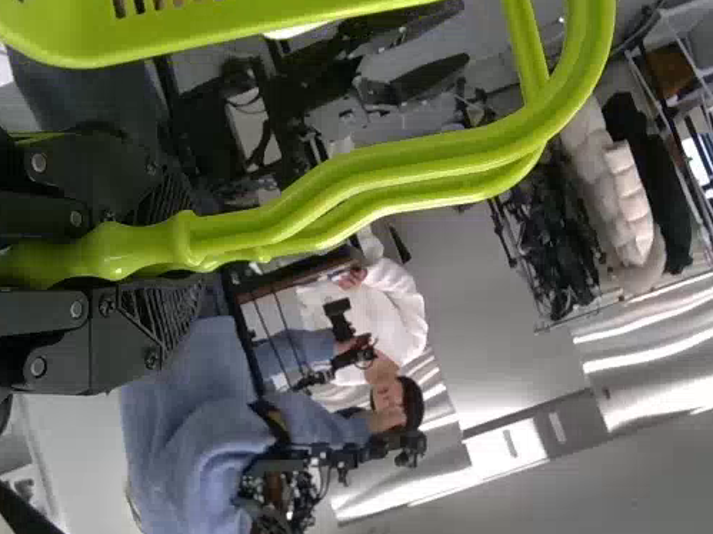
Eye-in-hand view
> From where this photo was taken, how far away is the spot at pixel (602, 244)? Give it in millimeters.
3384 mm.
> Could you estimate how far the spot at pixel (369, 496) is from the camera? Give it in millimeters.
3922 mm.
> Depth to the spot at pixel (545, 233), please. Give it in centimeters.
306.4 cm.
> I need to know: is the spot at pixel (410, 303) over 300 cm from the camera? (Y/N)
N.
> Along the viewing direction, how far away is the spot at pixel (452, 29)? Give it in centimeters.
256.9 cm.
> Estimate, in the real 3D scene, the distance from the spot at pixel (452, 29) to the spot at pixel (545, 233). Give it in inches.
47.6 in.
